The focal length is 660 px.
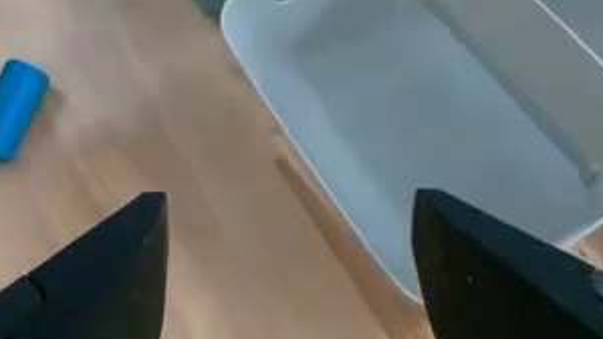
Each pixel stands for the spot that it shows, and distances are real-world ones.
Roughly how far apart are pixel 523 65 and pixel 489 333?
0.315 meters

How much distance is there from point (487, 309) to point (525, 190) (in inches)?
12.19

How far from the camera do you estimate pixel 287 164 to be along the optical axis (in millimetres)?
397

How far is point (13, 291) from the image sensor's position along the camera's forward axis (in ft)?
0.230

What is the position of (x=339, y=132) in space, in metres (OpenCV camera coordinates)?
(0.022, -0.023, 0.399)

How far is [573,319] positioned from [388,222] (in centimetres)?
31.2

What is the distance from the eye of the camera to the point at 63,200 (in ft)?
1.293

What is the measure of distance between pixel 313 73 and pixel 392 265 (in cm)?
12.7

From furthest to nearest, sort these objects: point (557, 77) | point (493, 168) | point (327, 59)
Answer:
point (327, 59), point (493, 168), point (557, 77)

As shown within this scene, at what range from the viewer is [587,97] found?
335 millimetres

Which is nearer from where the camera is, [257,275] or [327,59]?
[257,275]

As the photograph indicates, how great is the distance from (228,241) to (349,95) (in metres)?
0.116

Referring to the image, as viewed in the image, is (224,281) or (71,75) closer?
(224,281)

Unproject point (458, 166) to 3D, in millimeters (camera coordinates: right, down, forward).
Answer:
(89, -3, 386)

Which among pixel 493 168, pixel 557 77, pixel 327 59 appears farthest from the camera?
pixel 327 59

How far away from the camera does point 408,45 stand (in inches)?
16.37

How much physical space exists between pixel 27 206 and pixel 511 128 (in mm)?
295

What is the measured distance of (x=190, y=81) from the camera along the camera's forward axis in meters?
0.418

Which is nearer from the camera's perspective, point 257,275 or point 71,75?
point 257,275

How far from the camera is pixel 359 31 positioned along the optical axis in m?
0.422

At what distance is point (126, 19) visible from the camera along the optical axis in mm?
438

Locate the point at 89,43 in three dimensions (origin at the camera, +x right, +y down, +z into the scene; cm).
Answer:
(-14.6, -8.7, 43.3)

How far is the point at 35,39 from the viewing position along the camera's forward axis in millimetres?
437
